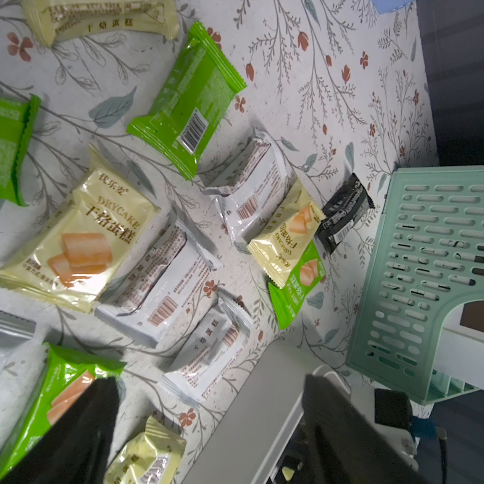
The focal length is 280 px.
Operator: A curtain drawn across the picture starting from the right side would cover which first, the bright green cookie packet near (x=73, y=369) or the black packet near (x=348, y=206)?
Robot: the black packet
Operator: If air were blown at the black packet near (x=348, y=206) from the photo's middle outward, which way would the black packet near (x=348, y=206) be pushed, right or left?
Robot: right
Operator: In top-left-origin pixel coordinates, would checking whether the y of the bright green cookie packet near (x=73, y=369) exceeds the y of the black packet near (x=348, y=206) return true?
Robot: yes
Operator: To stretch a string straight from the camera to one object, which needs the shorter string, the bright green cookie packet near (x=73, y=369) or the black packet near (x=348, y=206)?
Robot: the bright green cookie packet
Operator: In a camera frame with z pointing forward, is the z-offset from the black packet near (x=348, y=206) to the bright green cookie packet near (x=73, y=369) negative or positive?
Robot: negative
